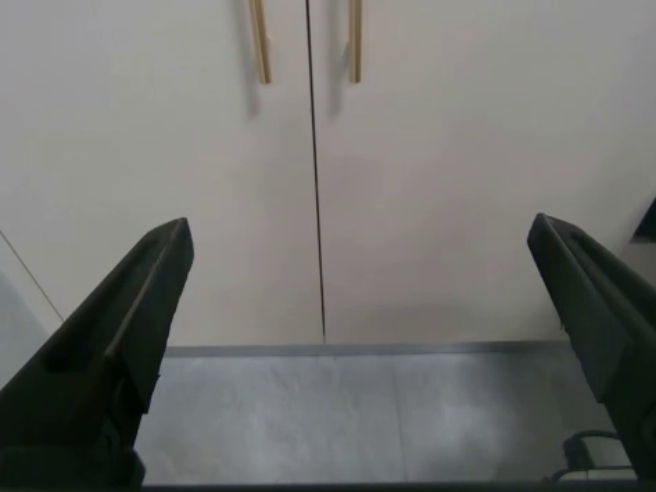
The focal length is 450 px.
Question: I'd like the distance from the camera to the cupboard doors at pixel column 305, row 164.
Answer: 52 centimeters.

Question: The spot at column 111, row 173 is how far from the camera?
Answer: 53 centimeters.

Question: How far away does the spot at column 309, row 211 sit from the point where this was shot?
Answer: 57 centimeters.

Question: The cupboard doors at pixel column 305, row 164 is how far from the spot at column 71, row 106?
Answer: 25 centimeters.

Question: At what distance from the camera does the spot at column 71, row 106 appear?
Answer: 47 centimeters.

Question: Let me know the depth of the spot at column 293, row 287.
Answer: 67 centimeters.

